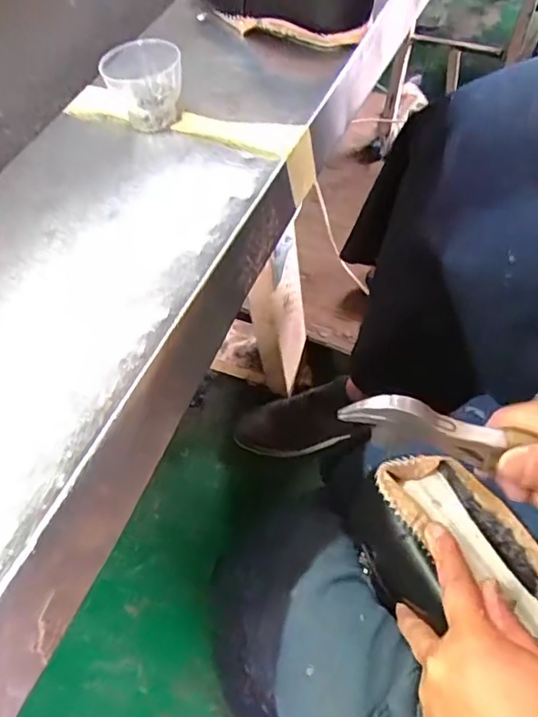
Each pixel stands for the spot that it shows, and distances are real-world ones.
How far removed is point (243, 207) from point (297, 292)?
0.476 meters

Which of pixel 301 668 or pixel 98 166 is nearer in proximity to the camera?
pixel 301 668

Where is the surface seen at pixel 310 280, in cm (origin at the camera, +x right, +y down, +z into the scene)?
(8.0, -15.0, 110.2)

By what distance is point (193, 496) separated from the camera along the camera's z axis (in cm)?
101.0

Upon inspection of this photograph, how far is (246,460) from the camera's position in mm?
1011

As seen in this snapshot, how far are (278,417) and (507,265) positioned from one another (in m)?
0.517

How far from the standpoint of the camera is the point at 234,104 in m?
0.487

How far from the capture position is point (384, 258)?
90.8 cm

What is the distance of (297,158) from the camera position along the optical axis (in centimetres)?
45.6

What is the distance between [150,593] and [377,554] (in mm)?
590

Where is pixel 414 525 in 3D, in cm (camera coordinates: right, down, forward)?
(10.1, 11.6, 39.5)

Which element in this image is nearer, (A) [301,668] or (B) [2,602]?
(B) [2,602]

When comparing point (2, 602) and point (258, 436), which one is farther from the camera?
point (258, 436)

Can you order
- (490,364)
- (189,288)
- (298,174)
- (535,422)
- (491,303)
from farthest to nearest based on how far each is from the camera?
(490,364) → (491,303) → (298,174) → (189,288) → (535,422)

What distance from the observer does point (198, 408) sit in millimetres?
1120

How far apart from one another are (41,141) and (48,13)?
0.354 metres

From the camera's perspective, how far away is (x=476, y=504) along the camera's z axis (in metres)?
0.415

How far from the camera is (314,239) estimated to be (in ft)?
3.777

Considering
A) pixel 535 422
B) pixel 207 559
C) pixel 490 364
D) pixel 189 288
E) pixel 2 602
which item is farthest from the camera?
pixel 207 559

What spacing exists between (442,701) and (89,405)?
0.871ft

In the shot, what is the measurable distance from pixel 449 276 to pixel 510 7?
1442 millimetres

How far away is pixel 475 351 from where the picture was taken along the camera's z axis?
708mm

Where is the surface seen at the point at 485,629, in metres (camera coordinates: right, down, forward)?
(0.126, 0.158, 0.332)
